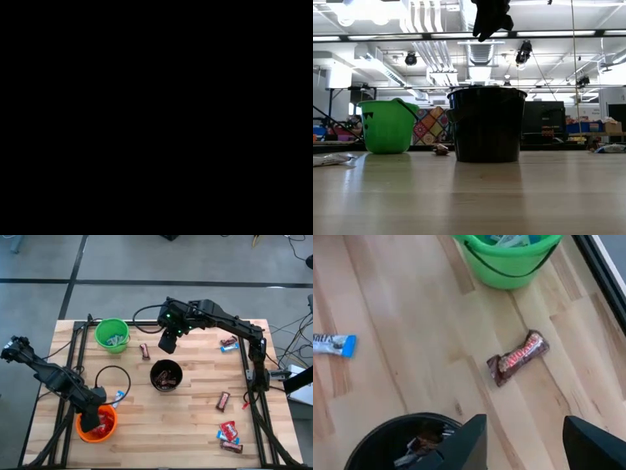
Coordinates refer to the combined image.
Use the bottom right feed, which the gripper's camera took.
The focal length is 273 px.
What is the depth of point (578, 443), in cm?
9.1
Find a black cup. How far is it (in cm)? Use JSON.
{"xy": [402, 453], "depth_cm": 34.8}
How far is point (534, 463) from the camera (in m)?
0.379
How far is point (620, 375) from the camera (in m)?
0.406
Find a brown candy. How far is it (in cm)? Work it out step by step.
Position in the image: (518, 357)
Opposite edges: (491, 375), (544, 338)
Apparent span = sqrt((544 - 491)^2 + (375 - 338)^2) = 65 px
Physical span: about 9.1 cm
Distance = focal length * physical span / apparent span = 273 * 9.1 / 65 = 38.2 cm
